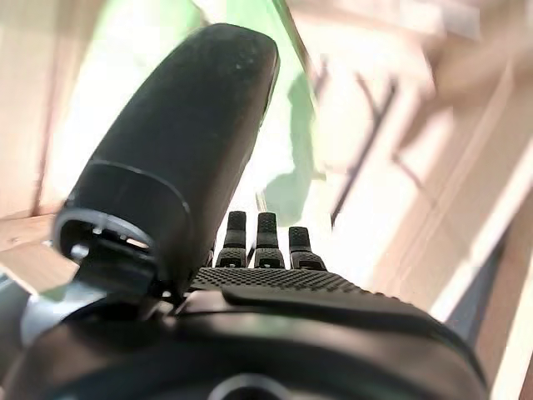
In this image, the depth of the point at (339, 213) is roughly 24.4 cm.
